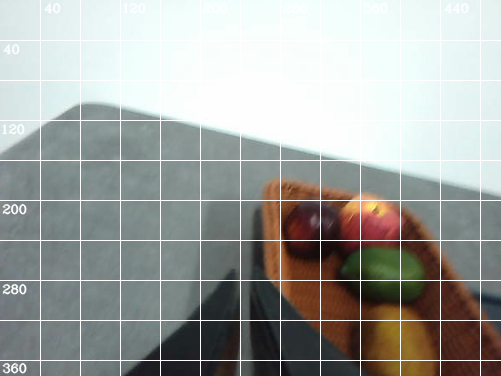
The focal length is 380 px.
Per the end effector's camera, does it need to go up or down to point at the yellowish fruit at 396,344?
Direction: down.
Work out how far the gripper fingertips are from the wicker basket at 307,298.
272 mm in a straight line.
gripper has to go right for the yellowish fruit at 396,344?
yes
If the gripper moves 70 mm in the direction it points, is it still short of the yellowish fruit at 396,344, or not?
yes
